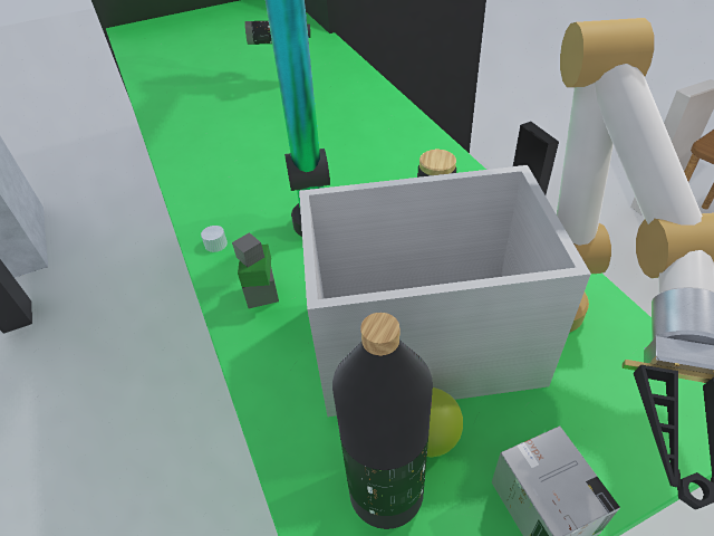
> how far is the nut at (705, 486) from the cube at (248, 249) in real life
59.7 cm
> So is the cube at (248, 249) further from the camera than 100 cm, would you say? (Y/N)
N
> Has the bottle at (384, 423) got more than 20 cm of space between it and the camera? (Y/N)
Y
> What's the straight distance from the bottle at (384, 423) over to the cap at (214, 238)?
58.2 cm
